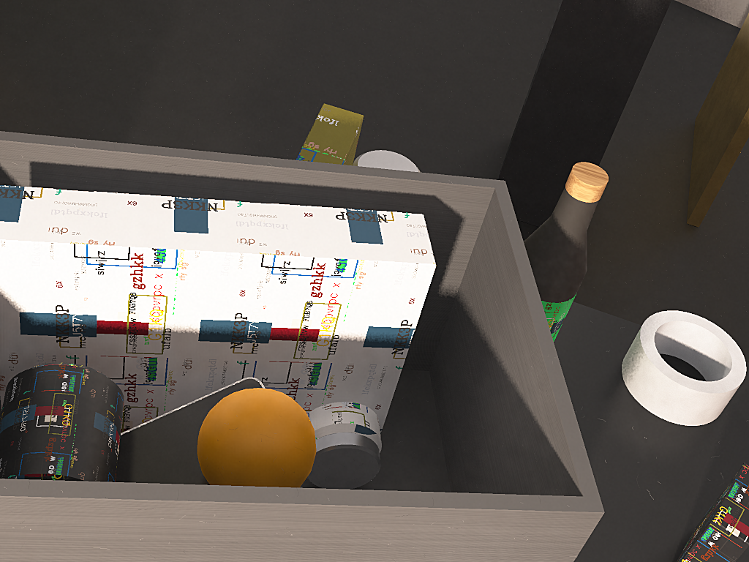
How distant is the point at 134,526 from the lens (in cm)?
54.3

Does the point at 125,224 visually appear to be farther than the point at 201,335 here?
No

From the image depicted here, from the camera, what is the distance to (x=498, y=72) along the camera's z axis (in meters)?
2.945

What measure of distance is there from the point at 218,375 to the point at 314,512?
0.750ft

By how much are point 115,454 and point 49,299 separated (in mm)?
115

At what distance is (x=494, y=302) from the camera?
2.510ft

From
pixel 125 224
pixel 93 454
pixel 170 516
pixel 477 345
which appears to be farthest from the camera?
pixel 477 345

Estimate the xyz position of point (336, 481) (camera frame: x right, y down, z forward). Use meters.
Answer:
(-0.030, 0.158, 0.802)

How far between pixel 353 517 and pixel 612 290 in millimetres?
1877

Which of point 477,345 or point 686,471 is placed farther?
point 686,471

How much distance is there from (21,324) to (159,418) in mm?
114

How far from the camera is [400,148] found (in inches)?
101.61

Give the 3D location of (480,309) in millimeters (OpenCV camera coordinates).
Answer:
(83, 22, 797)

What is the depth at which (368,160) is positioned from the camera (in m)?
0.944

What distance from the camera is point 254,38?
281.6cm

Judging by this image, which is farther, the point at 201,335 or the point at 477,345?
the point at 477,345

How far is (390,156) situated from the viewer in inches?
37.58

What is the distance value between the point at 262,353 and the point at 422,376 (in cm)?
22.1

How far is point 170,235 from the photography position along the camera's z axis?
67.2cm

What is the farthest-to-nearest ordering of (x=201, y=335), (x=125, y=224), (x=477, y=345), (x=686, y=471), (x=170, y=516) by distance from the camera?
1. (x=686, y=471)
2. (x=477, y=345)
3. (x=201, y=335)
4. (x=125, y=224)
5. (x=170, y=516)

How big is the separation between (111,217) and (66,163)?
82mm

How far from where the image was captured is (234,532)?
0.557 meters

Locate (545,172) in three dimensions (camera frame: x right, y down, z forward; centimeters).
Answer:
(39.5, -25.1, 235.2)
